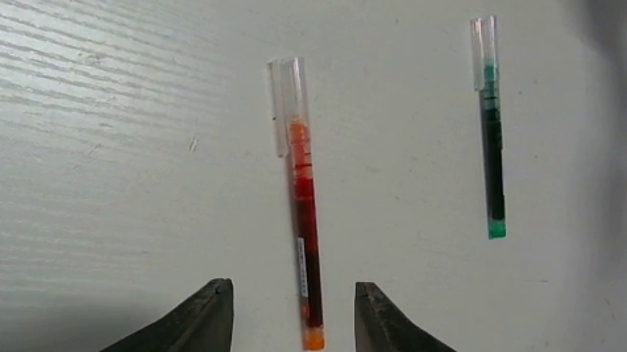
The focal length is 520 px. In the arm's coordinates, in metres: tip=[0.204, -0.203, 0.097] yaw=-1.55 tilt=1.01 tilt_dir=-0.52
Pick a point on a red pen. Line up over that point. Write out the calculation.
Red pen: pixel (303, 249)
Going straight down, the gripper lands at: (168, 261)
Error right in the image ≈ 0.065 m
Error up in the image ≈ 0.002 m
Image right, in the arm's axes = (cos(yaw), sin(yaw)) = (cos(-1.55), sin(-1.55)) = (0.021, -1.000)
Image up, in the arm's axes = (-sin(yaw), cos(yaw)) = (1.000, 0.021)
Move = error right × image right + error up × image up = 0.065 × (0.021, -1.000) + 0.002 × (1.000, 0.021) = (0.003, -0.065) m
New position = tip + move = (0.204, -0.203) + (0.003, -0.065) = (0.207, -0.268) m
Distance to move = √(0.003² + (-0.065)²) = 0.065 m
Already lined up (within 0.02 m)? 0.065 ≥ 0.02, so no
